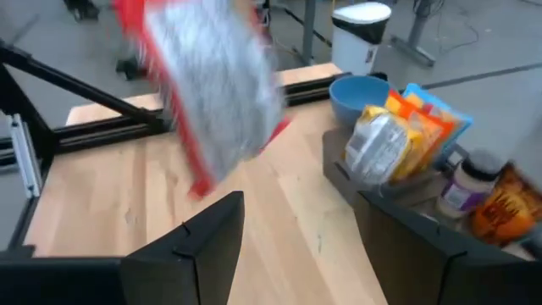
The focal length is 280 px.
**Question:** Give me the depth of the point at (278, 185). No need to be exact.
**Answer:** 20 in

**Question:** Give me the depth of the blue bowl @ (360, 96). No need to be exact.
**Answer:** 26 in

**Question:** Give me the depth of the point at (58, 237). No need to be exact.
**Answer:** 17 in

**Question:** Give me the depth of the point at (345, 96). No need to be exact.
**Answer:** 27 in

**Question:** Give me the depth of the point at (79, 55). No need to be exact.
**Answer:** 93 in

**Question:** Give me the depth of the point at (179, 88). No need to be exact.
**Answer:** 7 in

